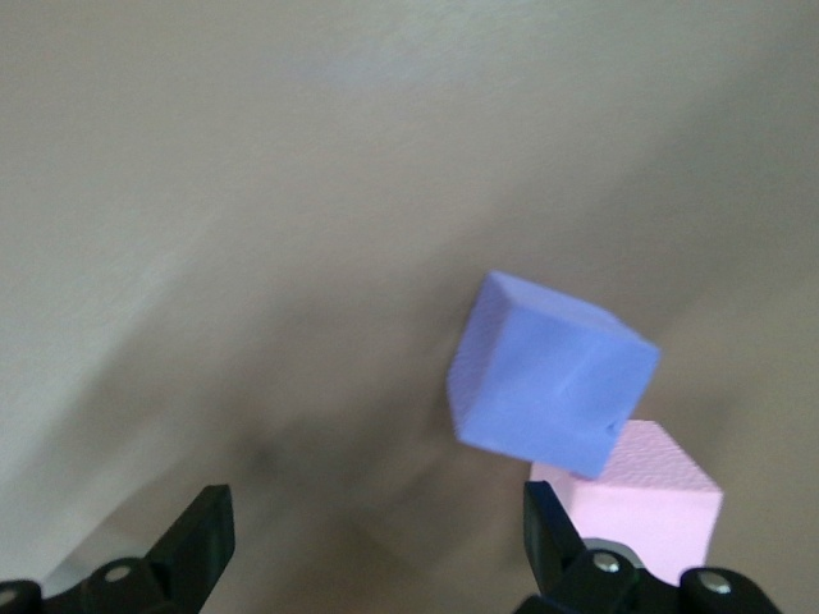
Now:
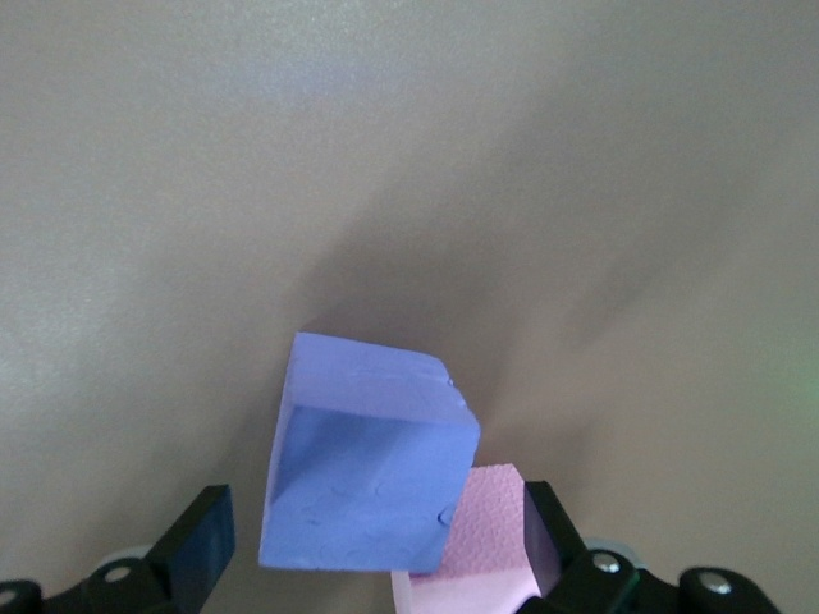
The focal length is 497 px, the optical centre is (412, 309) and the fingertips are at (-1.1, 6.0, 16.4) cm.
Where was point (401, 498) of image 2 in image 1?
[581, 404]
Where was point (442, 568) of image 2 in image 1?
[601, 479]
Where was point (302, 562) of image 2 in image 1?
[493, 444]
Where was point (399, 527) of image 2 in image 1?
[576, 430]
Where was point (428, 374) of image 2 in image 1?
[603, 315]
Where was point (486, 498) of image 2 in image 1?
[635, 440]
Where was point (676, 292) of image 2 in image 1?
out of view
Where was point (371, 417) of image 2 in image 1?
[573, 324]
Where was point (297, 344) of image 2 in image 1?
[494, 276]
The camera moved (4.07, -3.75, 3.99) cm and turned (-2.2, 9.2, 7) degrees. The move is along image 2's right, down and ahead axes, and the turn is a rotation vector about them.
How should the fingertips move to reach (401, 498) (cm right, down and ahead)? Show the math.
Same point in image 1: (581, 404)
Lens distortion: small
Corrected for the turn = (581, 404) rotated by (2.2, -9.2, -7) degrees = (504, 365)
Parallax in y = 365 - 498 = -133 px
Pixels from centre = 365 - 309 = 56 px
Depth = (focal length * move down - pixels from centre * move ahead) / parallax = (497 * (-3.75) - 56 * 3.99) / (-133) = (-1863.75 - 223.44) / (-133) = -2087.19 / (-133) = 15.7 cm
Right of the camera = (x - centre x) * depth / focal length = (401 - 412) * 15.7 / 497 = -0.3 cm
Down from the camera = (y - centre y) * depth / focal length = (498 - 309) * 15.7 / 497 = 6.0 cm
From the fingertips = (right, down, depth) - fingertips = (-0.3, 6.0, 15.7) - (-1.1, 6.0, 16.4) = (0.8, 0.0, -0.7) cm
Between the fingers? yes
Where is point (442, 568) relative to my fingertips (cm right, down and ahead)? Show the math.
Same point in image 1: (601, 479)
Lens distortion: small
Corrected for the turn = (601, 479) rotated by (2.2, -9.2, -7) degrees = (530, 432)
Parallax in y = 432 - 568 = -136 px
Pixels from centre = 432 - 309 = 123 px
Depth = (focal length * move down - pixels from centre * move ahead) / parallax = (497 * (-3.75) - 123 * 3.99) / (-136) = (-1863.75 - 490.77) / (-136) = -2354.52 / (-136) = 17.3 cm
Right of the camera = (x - centre x) * depth / focal length = (442 - 412) * 17.3 / 497 = 1.0 cm
Down from the camera = (y - centre y) * depth / focal length = (568 - 309) * 17.3 / 497 = 9.0 cm
From the fingertips = (right, down, depth) - fingertips = (1.0, 9.0, 17.3) - (-1.1, 6.0, 16.4) = (2.1, 3.0, 0.9) cm
Between the fingers? no
